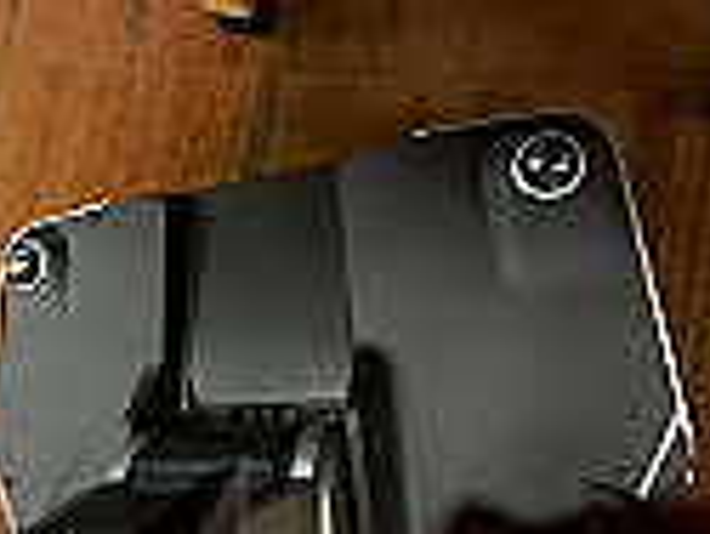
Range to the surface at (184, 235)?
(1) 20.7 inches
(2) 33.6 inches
1
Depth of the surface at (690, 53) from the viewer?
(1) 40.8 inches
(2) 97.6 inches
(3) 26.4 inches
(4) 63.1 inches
3
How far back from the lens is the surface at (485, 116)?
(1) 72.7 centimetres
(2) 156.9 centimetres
1
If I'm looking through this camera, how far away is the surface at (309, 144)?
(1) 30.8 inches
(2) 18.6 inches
1
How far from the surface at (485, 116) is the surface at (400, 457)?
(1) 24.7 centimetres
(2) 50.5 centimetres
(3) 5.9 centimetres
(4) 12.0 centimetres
2
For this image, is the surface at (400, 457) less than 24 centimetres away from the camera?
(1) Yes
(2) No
2
